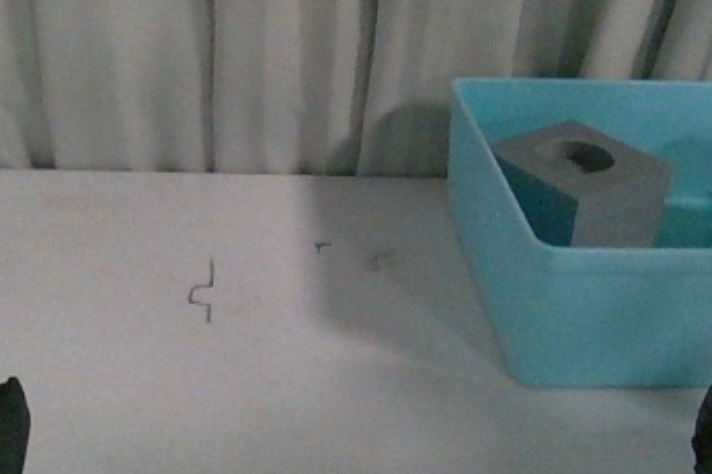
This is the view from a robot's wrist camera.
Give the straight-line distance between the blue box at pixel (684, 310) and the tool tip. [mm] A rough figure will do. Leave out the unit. 400
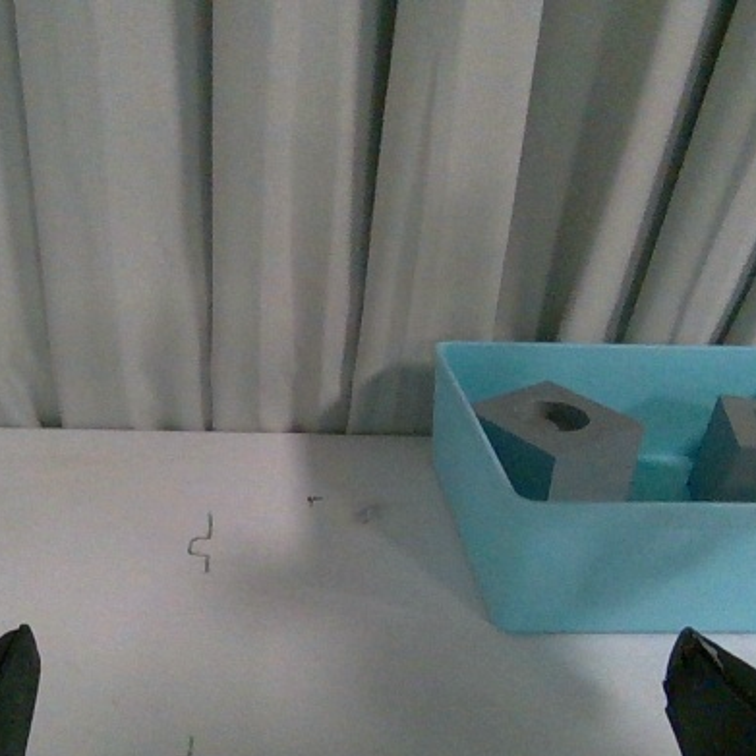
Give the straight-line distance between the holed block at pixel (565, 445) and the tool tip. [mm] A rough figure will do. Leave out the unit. 449
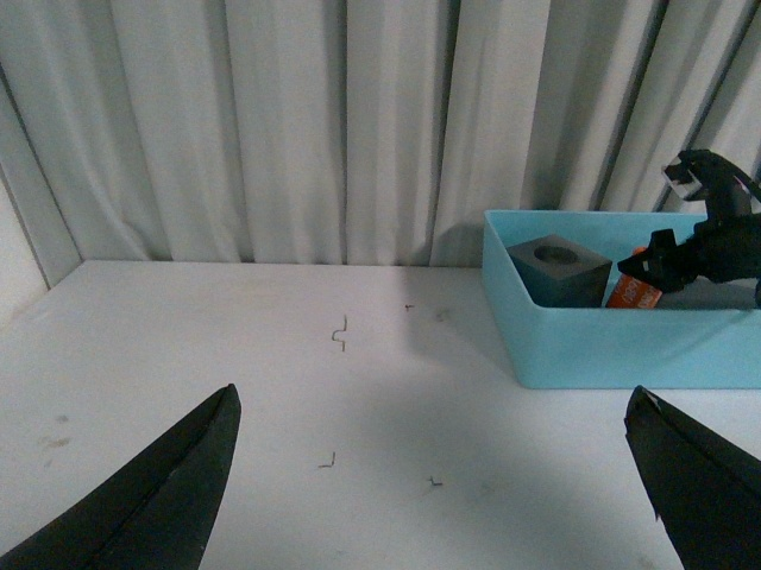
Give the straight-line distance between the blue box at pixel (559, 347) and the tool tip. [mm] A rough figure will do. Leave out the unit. 377
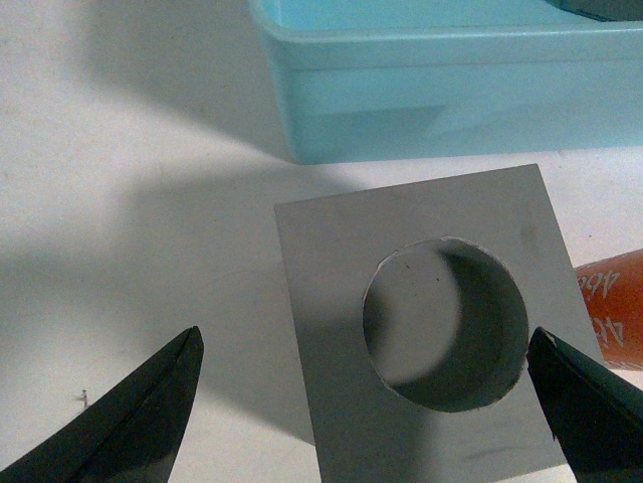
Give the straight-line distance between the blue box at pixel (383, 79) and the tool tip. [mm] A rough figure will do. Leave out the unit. 86
